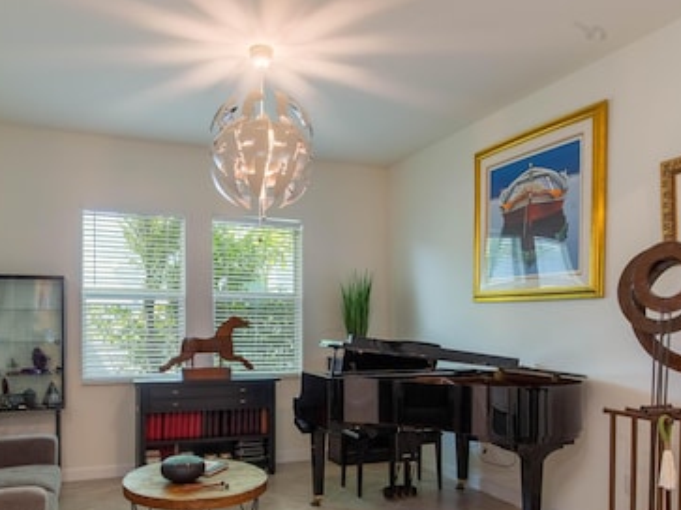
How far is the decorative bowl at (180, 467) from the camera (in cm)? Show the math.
Edge pixels: (160, 471), (205, 466)
Real size ≈ 24.4 cm
Size in the image = √((205 − 160)² + (471 − 466)²) = 45 px
Focal length ≈ 550 px
Distance from the camera = focal length × real size / size in the image = 550 × 24.4 / 45 = 298.2 cm
